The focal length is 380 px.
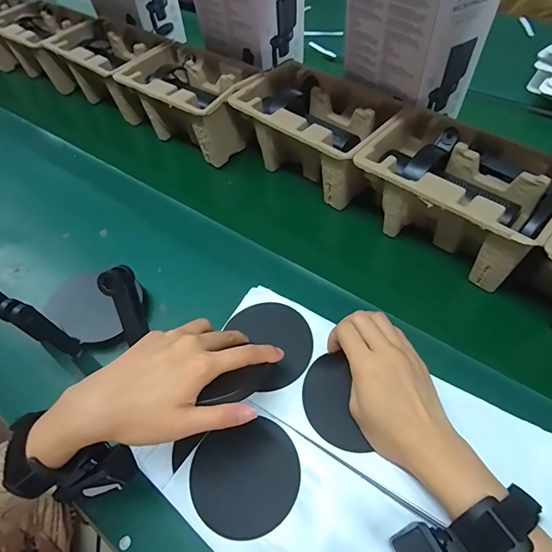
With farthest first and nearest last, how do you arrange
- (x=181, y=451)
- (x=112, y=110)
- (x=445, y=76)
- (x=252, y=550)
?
(x=112, y=110) → (x=445, y=76) → (x=181, y=451) → (x=252, y=550)

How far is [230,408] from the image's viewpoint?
283 millimetres

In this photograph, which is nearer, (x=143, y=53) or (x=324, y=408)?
(x=324, y=408)

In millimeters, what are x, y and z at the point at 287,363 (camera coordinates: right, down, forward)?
(11, 85, 369)

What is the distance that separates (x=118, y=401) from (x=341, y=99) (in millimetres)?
510

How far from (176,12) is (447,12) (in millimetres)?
674

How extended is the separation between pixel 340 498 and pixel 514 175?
40.2 centimetres

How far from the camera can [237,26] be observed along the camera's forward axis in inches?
25.72

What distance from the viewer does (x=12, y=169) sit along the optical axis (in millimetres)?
680

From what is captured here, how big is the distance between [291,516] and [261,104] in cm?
51.6

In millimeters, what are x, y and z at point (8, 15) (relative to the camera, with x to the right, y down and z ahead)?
(-597, -582, 845)

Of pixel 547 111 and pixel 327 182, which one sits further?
pixel 547 111

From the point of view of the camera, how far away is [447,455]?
0.274 m

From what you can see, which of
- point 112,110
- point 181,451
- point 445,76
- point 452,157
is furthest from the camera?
point 112,110

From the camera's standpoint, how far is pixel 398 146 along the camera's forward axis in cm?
51.1

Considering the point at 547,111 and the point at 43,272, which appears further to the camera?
the point at 547,111

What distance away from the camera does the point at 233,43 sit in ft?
2.290

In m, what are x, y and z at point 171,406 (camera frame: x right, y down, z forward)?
(-0.075, 0.093, 0.271)

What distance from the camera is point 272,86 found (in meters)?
0.593

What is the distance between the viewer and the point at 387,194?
0.468 m

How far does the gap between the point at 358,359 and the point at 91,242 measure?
1.438ft

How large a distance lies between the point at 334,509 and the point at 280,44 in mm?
719

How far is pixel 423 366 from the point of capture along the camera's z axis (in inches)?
12.66
